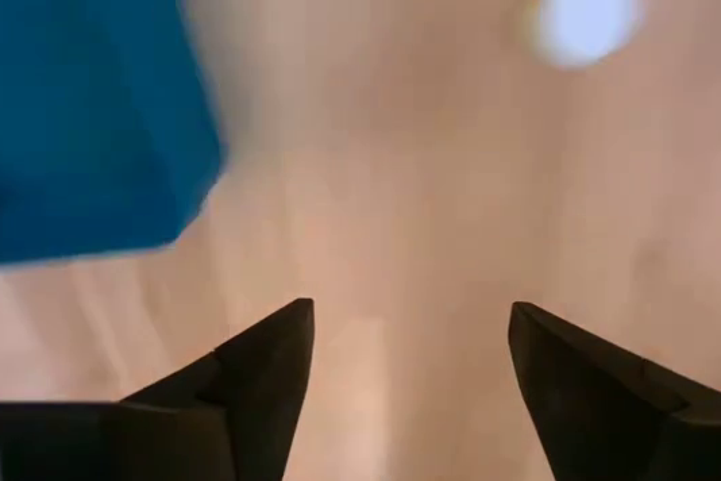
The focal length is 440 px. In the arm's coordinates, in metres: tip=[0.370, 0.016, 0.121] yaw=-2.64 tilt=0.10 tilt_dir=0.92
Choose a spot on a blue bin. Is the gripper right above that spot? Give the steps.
Blue bin: at (80, 149)
Where the gripper would land: (417, 191)
Gap right in the image ≈ -0.177 m
Gap up in the image ≈ 0.022 m
Image right, in the arm's axes = (cos(yaw), sin(yaw)) = (cos(-2.64), sin(-2.64)) = (-0.877, -0.481)
Image up, in the arm's axes = (-sin(yaw), cos(yaw)) = (0.481, -0.877)
Move = gap right * image right + gap up * image up = -0.177 * (-0.877, -0.481) + 0.022 * (0.481, -0.877) = (0.166, 0.066) m
New position = tip + move = (0.370, 0.016) + (0.166, 0.066) = (0.536, 0.082) m
Distance to move = sqrt(0.166^2 + 0.066^2) = 0.179 m
Lined up (within 0.02 m)? 0.179 >= 0.02, so no
